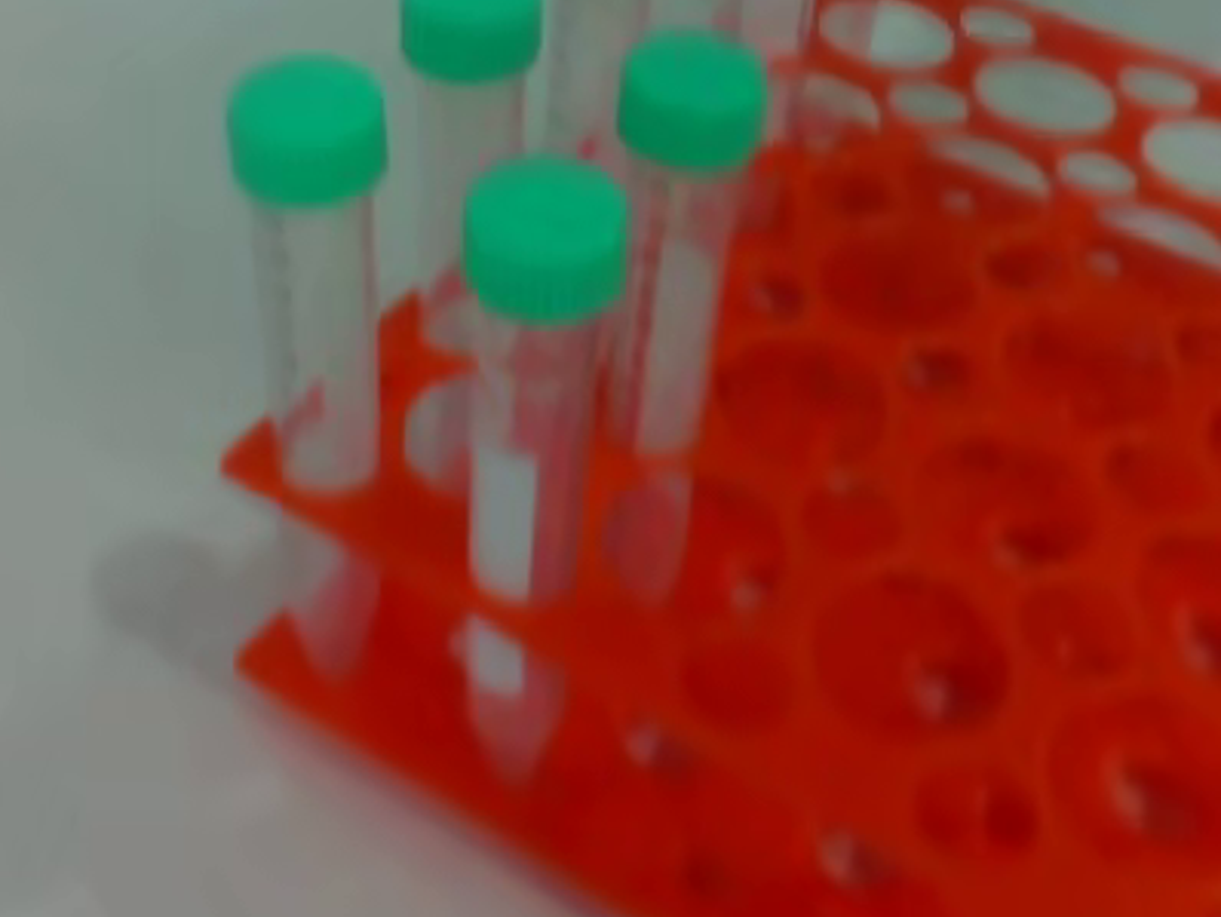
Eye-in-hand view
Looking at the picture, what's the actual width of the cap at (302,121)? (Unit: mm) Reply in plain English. Probably around 19 millimeters.
